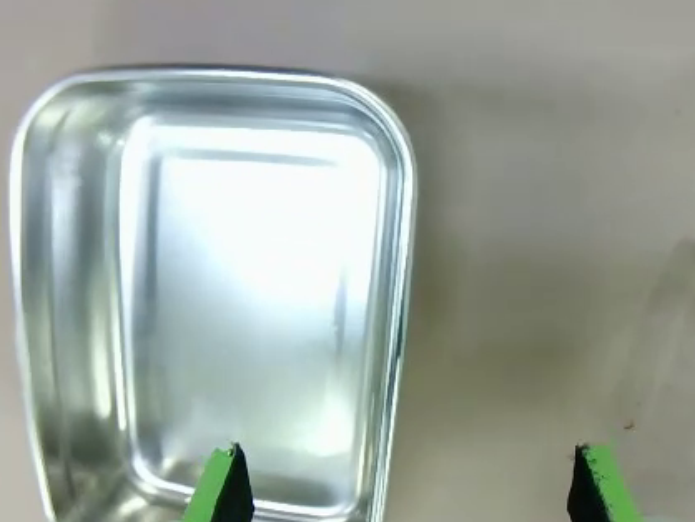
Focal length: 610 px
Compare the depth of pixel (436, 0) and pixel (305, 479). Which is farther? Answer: Pixel (305, 479)
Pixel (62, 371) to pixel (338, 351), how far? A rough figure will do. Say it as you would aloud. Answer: Eleven centimetres
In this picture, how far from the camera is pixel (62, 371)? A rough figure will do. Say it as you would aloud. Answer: Twenty-two centimetres
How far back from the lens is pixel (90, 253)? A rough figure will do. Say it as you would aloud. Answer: Twenty-two centimetres
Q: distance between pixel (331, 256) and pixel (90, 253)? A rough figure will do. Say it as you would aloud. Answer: Ten centimetres
